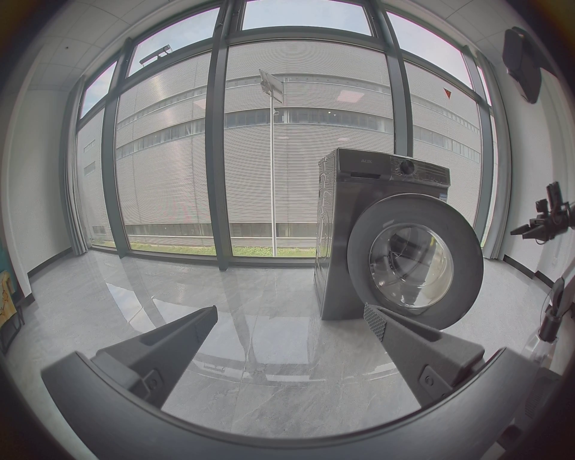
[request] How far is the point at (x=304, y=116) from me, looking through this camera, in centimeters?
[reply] 101.9 cm
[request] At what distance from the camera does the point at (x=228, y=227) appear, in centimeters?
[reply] 129.3 cm
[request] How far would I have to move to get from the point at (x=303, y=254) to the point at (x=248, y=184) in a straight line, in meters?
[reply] 0.746 m
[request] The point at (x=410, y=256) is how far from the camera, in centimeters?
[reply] 63.8 cm
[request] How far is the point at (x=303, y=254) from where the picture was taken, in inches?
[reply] 53.0 in
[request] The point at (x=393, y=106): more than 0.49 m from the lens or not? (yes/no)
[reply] yes
